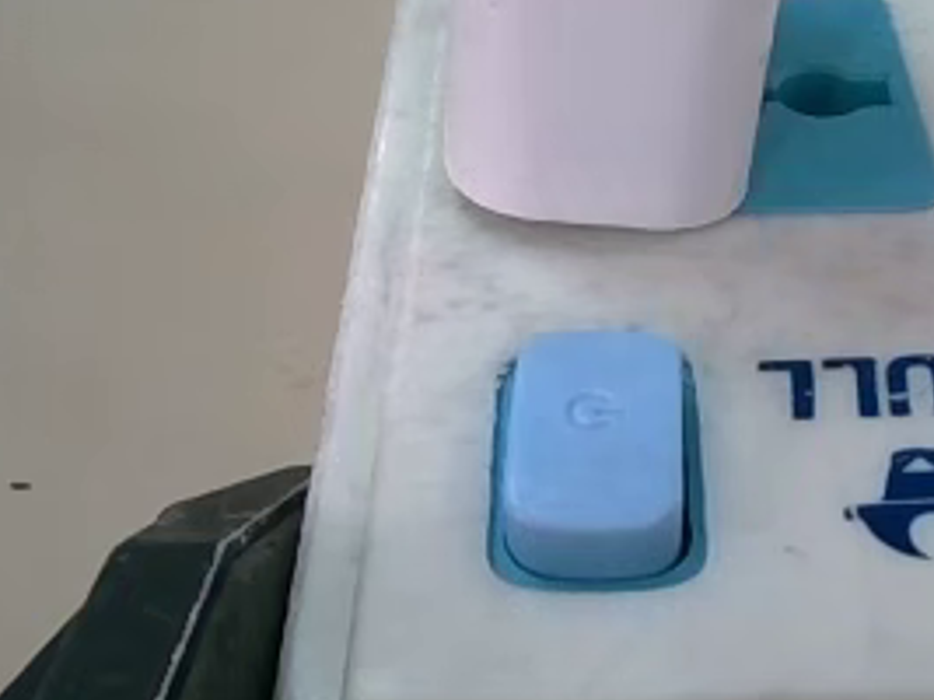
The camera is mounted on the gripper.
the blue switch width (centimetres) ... 1.1
